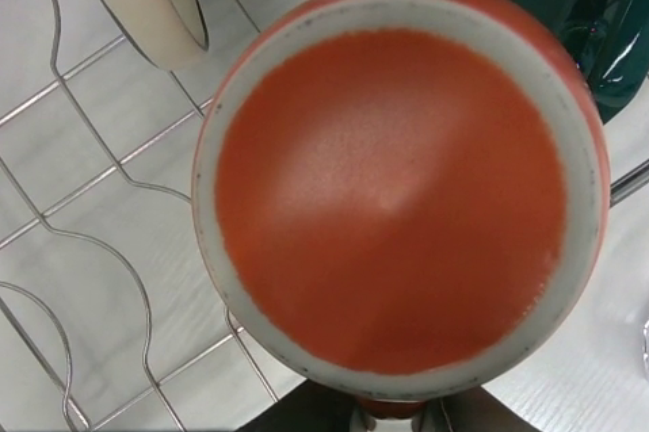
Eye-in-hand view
> To get to the orange mug seen at (401, 165) in this view, which way must the teal mug seen at (613, 0) slide, left or right?
left
> At a 0.1 m opening, is the orange mug seen at (401, 165) too wide for the gripper fingers?
no
> Which way, closer to the camera or farther from it, must the teal mug seen at (613, 0) be carried to arrive at the orange mug seen at (401, 165)?
closer
> With the teal mug seen at (613, 0) as the fixed target, is the orange mug seen at (401, 165) moved down or up in the image?
up
